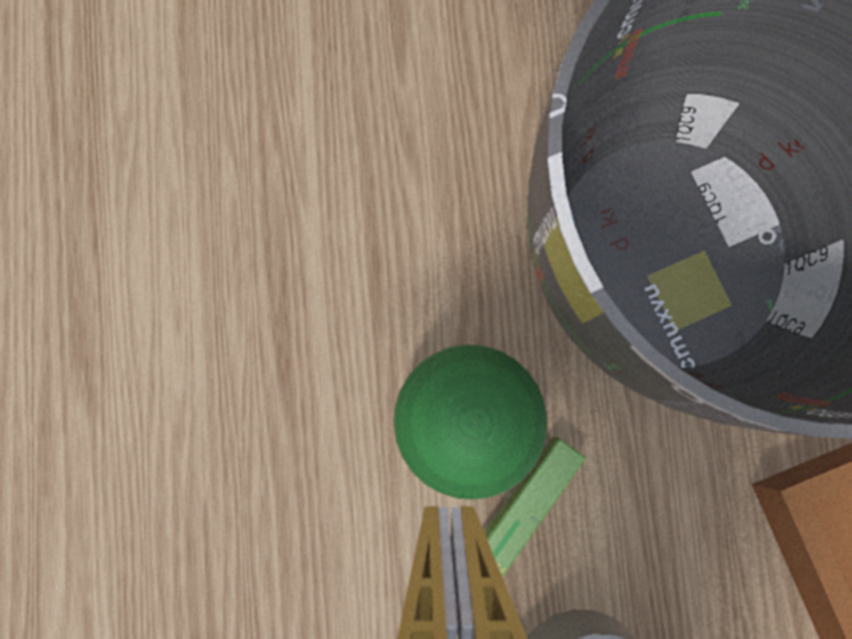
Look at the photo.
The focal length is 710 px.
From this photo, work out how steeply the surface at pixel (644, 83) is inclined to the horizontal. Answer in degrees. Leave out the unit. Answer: 76
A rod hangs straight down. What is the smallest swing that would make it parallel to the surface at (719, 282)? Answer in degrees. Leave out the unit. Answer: 90
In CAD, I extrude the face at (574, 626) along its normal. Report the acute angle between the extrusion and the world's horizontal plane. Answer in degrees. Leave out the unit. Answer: 0
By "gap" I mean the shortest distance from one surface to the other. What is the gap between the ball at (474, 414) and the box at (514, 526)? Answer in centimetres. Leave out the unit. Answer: 0.7
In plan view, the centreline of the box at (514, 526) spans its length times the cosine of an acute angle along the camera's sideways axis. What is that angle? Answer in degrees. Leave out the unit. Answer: 53
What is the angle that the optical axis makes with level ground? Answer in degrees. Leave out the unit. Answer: 83
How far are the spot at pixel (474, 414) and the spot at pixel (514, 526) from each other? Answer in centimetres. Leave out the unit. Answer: 6.2
